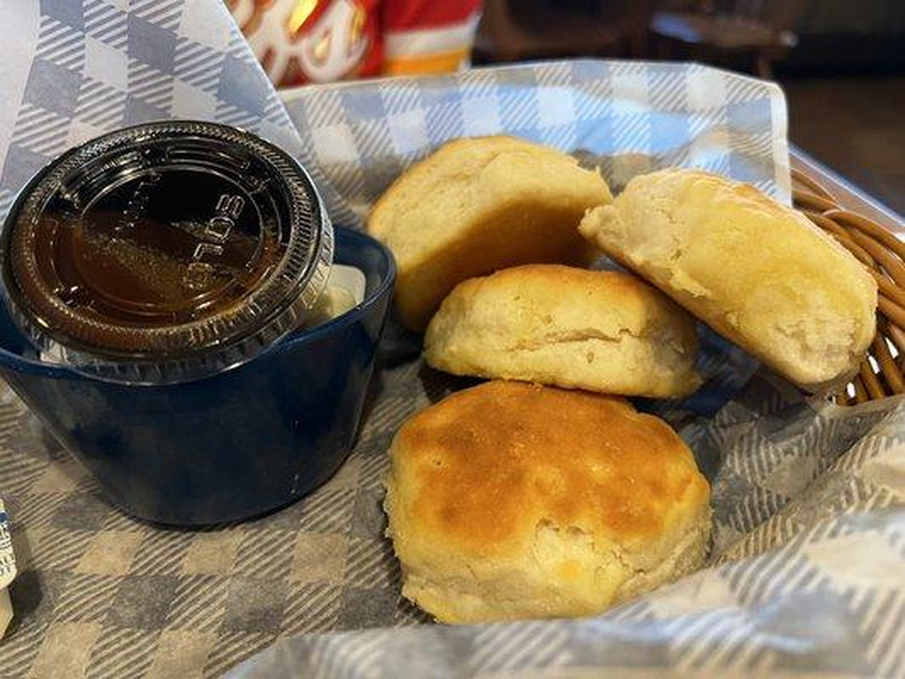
### open gripper how much for the golden brown biscuit at (539, 505)?
0.066 meters

### I want to know how far the pat of butter at (338, 294) is from the camera.
0.311 meters

